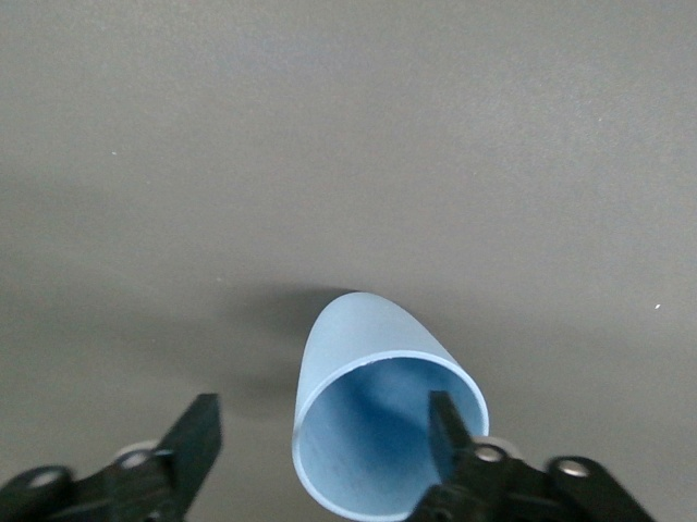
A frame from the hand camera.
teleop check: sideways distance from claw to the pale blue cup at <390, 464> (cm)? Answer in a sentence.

I need to move sideways to line up with the pale blue cup at <390, 464>, and the move is 2.8 cm to the right.

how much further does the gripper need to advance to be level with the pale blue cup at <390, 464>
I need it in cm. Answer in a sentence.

Along where the gripper points, the separation between its tips and the pale blue cup at <390, 464> is 2.4 cm.

